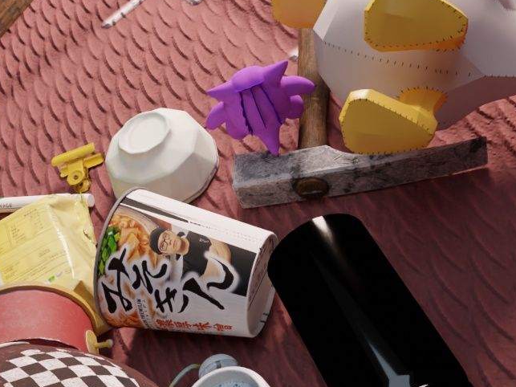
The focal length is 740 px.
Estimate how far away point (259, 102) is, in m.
0.618
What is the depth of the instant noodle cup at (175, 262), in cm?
61.1
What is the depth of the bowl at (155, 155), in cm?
73.6
